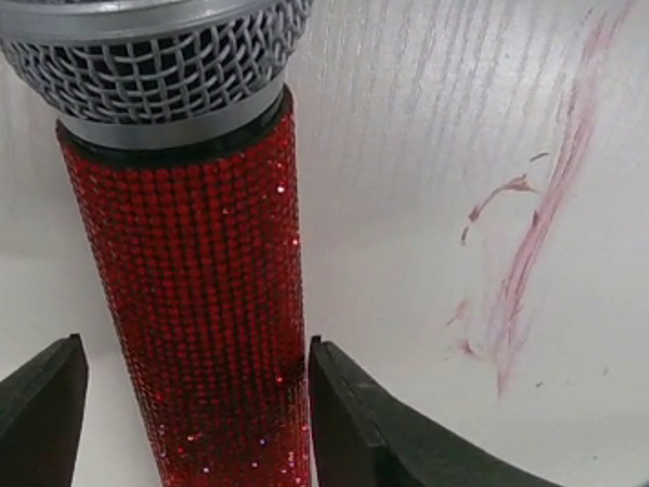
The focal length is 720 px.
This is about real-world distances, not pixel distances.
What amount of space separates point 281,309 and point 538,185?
7.1 centimetres

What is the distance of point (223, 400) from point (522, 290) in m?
0.09

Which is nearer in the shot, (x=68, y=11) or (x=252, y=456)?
(x=68, y=11)

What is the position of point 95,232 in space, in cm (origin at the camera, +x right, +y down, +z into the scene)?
(-4.0, -0.2, 12.1)

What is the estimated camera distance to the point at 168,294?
0.12 m

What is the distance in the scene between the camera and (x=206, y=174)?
0.11 m

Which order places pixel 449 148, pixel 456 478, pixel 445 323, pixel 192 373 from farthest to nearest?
pixel 445 323, pixel 449 148, pixel 192 373, pixel 456 478

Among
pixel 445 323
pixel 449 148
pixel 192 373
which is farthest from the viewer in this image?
pixel 445 323

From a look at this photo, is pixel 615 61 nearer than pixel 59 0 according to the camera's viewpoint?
No

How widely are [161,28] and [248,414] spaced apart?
8.5 centimetres

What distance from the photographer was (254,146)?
10.9 centimetres

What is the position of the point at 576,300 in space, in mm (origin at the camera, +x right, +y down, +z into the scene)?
(65, 15, 194)

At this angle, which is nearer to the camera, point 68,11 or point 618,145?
point 68,11

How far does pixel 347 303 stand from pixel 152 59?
0.11 metres

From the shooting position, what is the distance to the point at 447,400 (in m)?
0.21

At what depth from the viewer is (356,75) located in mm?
147

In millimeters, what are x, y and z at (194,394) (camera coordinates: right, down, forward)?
(-26, 30, 137)

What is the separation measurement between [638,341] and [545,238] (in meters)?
0.05

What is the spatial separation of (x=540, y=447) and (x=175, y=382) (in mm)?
142

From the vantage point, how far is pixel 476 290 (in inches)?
7.37

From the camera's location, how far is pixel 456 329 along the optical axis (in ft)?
0.64

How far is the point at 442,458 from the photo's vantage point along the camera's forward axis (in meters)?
0.09

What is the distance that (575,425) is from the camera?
22.7 centimetres
